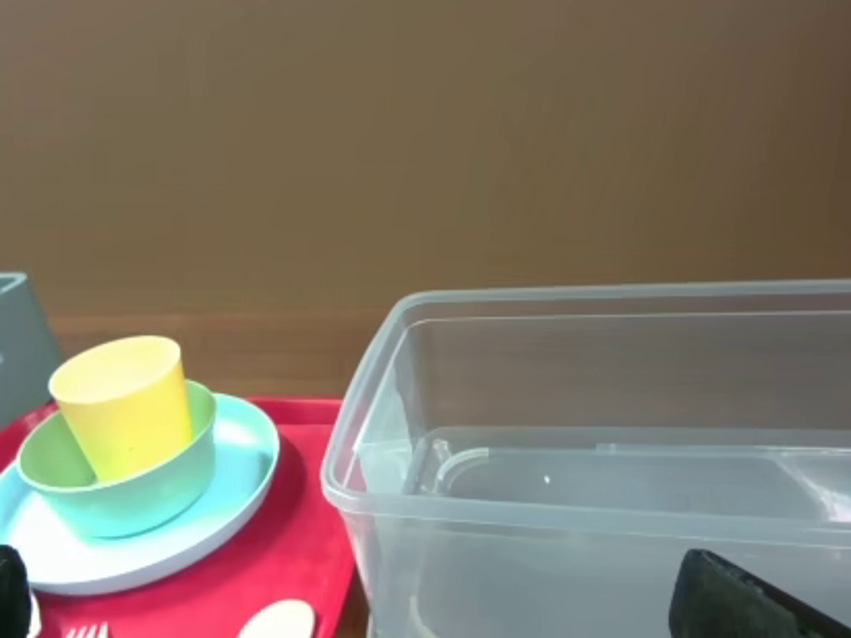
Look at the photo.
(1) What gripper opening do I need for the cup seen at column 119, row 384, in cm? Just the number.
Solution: 6.7
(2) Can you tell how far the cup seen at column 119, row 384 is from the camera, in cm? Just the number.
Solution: 37.5
